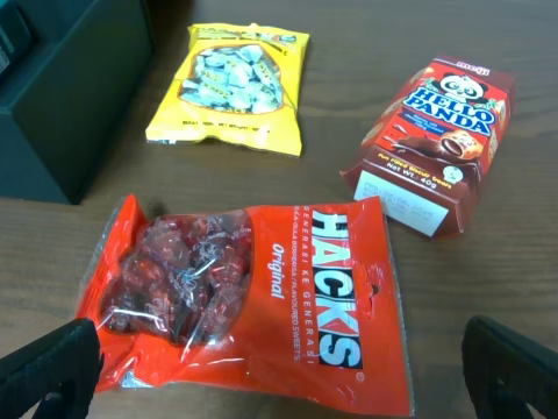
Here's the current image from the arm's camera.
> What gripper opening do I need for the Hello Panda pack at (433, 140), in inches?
3.0 inches.
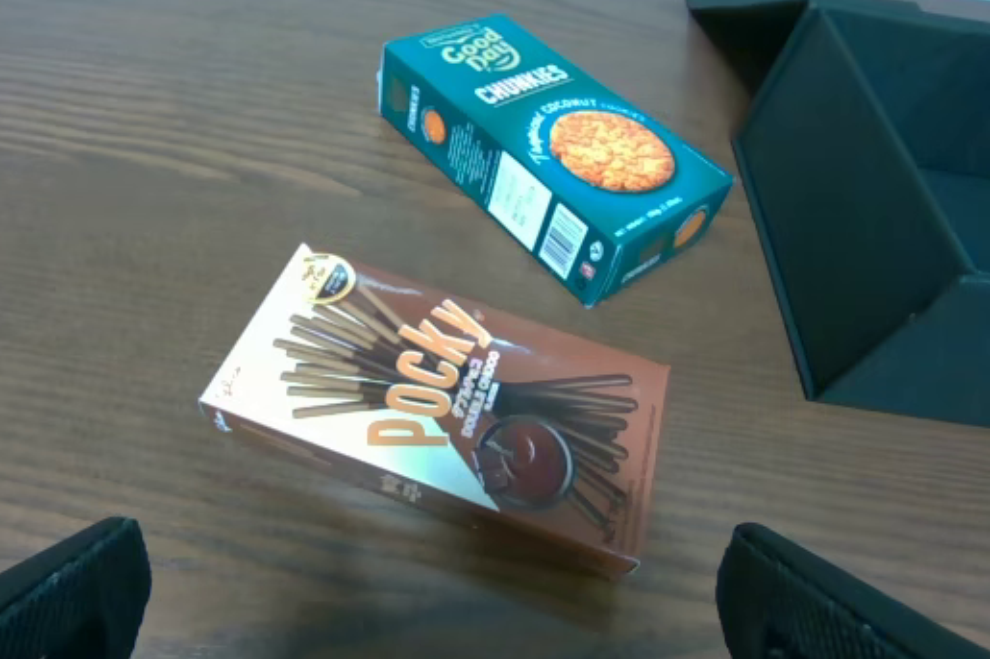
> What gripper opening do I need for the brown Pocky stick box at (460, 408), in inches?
3.0 inches.
